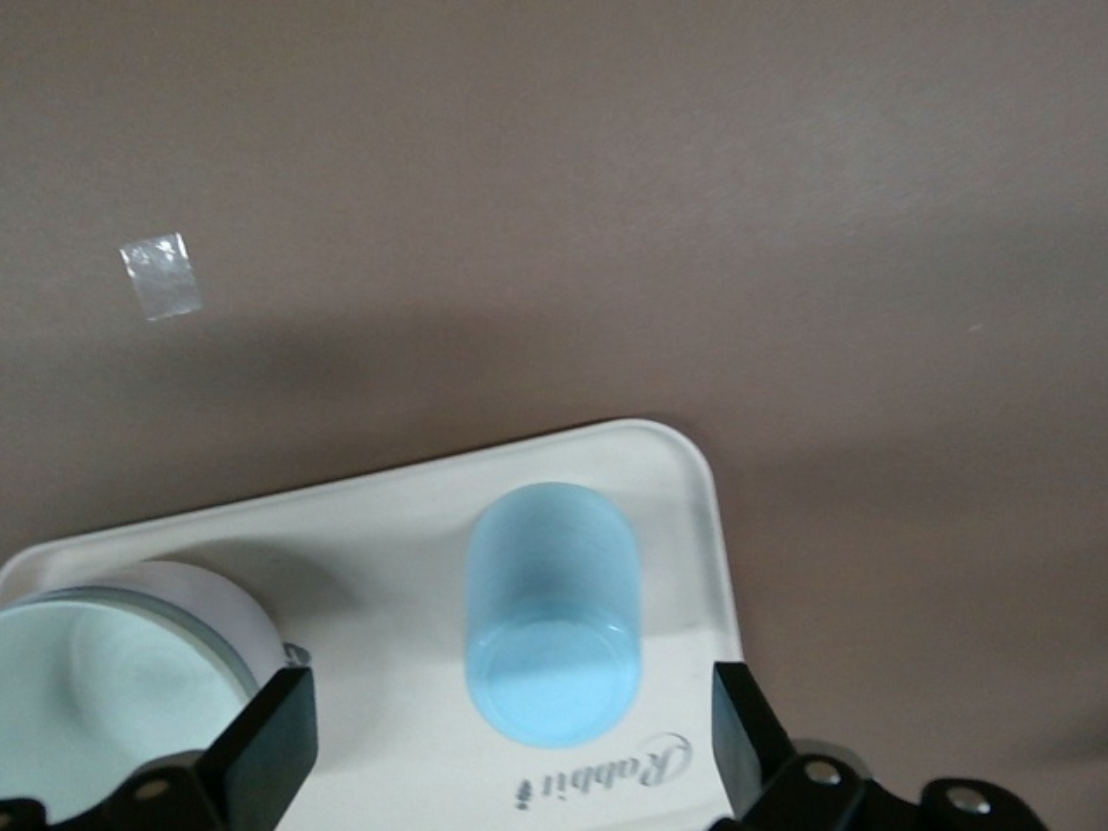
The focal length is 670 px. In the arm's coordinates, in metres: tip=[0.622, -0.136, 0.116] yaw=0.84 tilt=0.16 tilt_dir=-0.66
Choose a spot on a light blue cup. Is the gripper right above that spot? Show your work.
Light blue cup: pixel (556, 613)
Spot straight below the gripper: (524, 580)
Offset right in the picture ≈ 0.010 m
Offset up in the picture ≈ -0.003 m
Picture right, in the arm's axes = (cos(yaw), sin(yaw)) = (cos(0.84), sin(0.84)) = (0.667, 0.745)
Picture up, in the arm's axes = (-sin(yaw), cos(yaw)) = (-0.745, 0.667)
Move = offset right × picture right + offset up × picture up = 0.010 × (0.667, 0.745) + (-0.003) × (-0.745, 0.667) = (0.009, 0.005) m
Goal = tip + move = (0.622, -0.136) + (0.009, 0.005) = (0.631, -0.131) m
Distance to move = √(0.009² + 0.005²) = 0.010 m
Lined up (within 0.02 m)? 0.010 < 0.02, so yes
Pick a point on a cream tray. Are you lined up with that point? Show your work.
Cream tray: pixel (366, 521)
Spot straight below the gripper: (524, 580)
Offset right in the picture ≈ -0.071 m
Offset up in the picture ≈ -0.008 m (as if seen from straight overhead; perspective puts the point's pixel above the landing spot)
Picture right, in the arm's axes = (cos(yaw), sin(yaw)) = (cos(0.84), sin(0.84)) = (0.667, 0.745)
Picture up, in the arm's axes = (-sin(yaw), cos(yaw)) = (-0.745, 0.667)
Move = offset right × picture right + offset up × picture up = -0.071 × (0.667, 0.745) + (-0.008) × (-0.745, 0.667) = (-0.041, -0.058) m
Goal = tip + move = (0.622, -0.136) + (-0.041, -0.058) = (0.581, -0.194) m
Distance to move = √((-0.041)² + (-0.058)²) = 0.071 m
Lined up (within 0.02 m)? 0.071 ≥ 0.02, so no
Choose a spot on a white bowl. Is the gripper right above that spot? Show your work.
White bowl: pixel (123, 677)
Spot straight below the gripper: (524, 580)
Offset right in the picture ≈ -0.174 m
Offset up in the picture ≈ -0.067 m
Picture right, in the arm's axes = (cos(yaw), sin(yaw)) = (cos(0.84), sin(0.84)) = (0.667, 0.745)
Picture up, in the arm's axes = (-sin(yaw), cos(yaw)) = (-0.745, 0.667)
Move = offset right × picture right + offset up × picture up = -0.174 × (0.667, 0.745) + (-0.067) × (-0.745, 0.667) = (-0.066, -0.174) m
Goal = tip + move = (0.622, -0.136) + (-0.066, -0.174) = (0.556, -0.310) m
Distance to move = √((-0.066)² + (-0.174)²) = 0.186 m
Lined up (within 0.02 m)? 0.186 ≥ 0.02, so no
